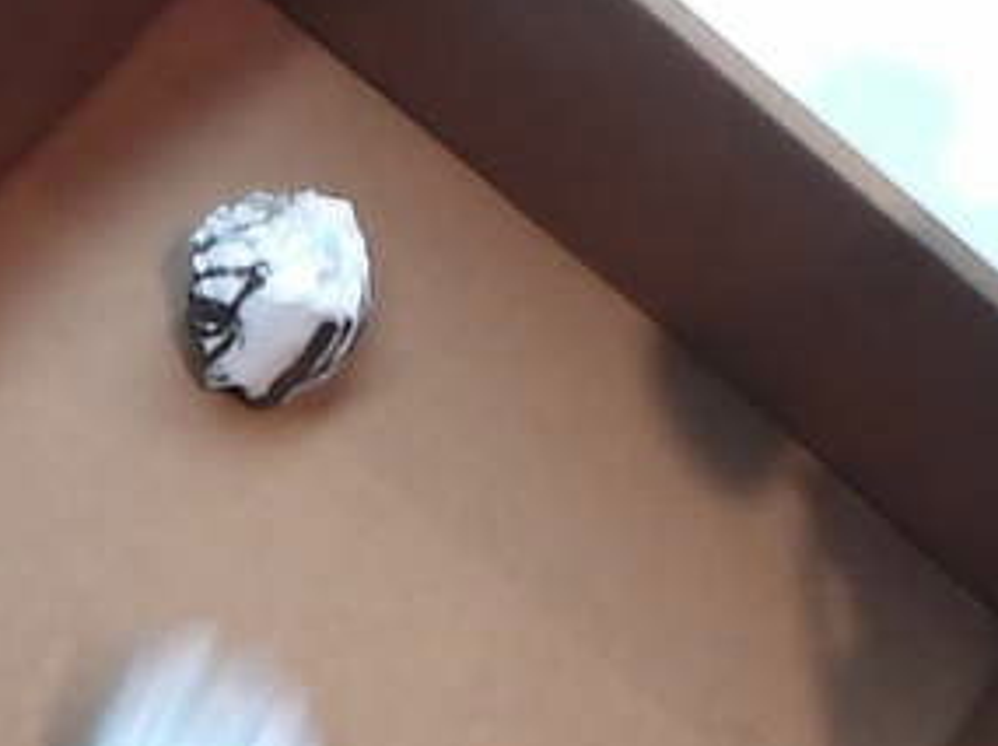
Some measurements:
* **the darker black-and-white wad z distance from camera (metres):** 0.232
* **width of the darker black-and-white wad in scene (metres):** 0.028
